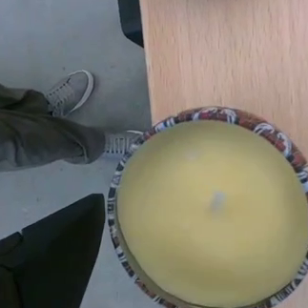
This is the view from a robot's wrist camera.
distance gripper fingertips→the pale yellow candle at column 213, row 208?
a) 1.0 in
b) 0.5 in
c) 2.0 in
a)
